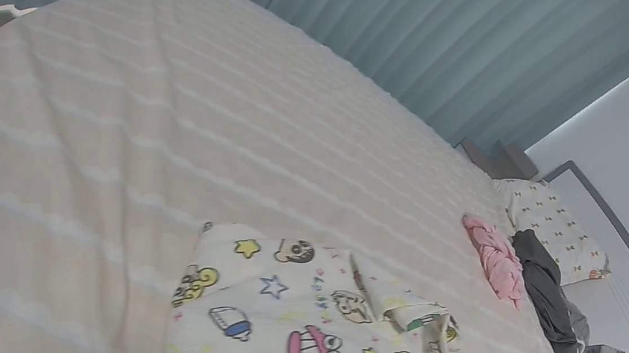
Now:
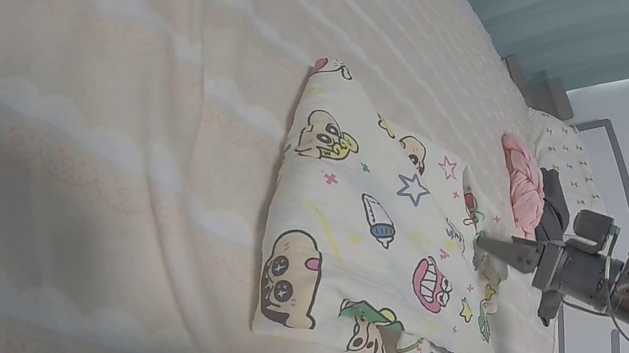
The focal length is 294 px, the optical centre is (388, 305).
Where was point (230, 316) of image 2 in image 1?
out of view
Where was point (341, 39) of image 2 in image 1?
[251, 198]
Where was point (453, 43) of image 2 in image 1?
[386, 153]
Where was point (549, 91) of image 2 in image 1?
[509, 157]
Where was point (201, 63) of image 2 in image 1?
[126, 260]
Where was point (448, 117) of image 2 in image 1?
[383, 224]
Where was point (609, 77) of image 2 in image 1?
[557, 122]
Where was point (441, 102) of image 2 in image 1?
[372, 214]
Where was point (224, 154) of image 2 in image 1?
[149, 325]
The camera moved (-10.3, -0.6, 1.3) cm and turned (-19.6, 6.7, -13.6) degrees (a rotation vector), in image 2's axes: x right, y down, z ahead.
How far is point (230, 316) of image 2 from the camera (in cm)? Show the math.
Same point in image 1: out of view, so can't triangulate
Depth ≈ 13.9 cm
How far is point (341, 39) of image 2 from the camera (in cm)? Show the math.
Same point in image 1: (251, 198)
Lens distortion: too large to triangulate
Depth ≈ 21.9 cm
